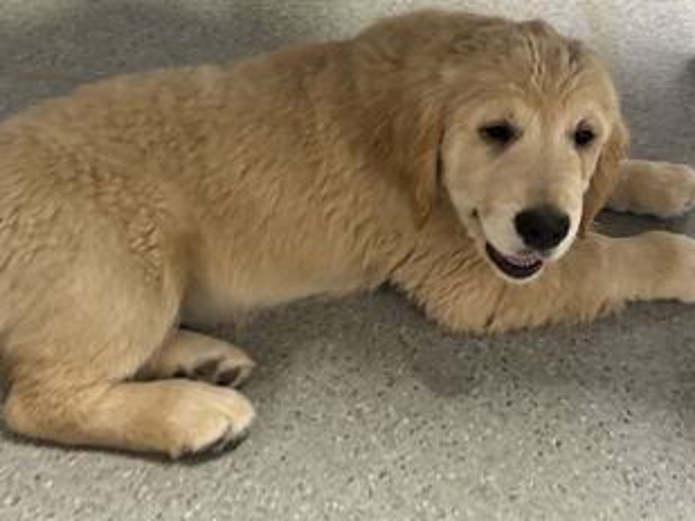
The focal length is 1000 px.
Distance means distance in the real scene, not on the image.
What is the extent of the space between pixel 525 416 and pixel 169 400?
35 centimetres

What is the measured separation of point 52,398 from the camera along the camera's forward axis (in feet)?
2.95

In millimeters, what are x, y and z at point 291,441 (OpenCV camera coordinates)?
(-55, 172, 964)

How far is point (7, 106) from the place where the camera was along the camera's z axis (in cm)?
130

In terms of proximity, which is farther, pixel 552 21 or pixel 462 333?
pixel 552 21

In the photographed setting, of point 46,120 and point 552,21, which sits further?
point 552,21

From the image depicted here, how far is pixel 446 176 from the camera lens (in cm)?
94

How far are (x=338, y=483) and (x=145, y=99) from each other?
411 millimetres

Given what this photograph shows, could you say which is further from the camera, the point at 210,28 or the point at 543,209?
the point at 210,28

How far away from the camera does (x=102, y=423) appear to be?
35.6 inches

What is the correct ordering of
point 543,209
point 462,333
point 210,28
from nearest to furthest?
point 543,209
point 462,333
point 210,28

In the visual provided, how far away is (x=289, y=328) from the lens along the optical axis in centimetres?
107

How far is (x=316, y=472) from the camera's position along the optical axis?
3.08 feet

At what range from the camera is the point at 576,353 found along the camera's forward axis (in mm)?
1077

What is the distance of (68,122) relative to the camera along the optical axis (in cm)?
94

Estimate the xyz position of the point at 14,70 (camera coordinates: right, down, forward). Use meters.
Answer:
(-0.47, -0.27, 1.36)

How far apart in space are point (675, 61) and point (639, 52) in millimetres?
52

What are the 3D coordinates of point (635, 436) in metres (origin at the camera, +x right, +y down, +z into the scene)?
(0.28, 0.17, 1.00)

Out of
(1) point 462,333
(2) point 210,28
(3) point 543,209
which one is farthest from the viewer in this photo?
(2) point 210,28

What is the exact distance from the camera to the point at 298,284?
102 cm

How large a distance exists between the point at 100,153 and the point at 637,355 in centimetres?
59

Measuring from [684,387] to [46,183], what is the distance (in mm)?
666

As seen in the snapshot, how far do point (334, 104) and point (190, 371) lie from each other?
0.99 feet
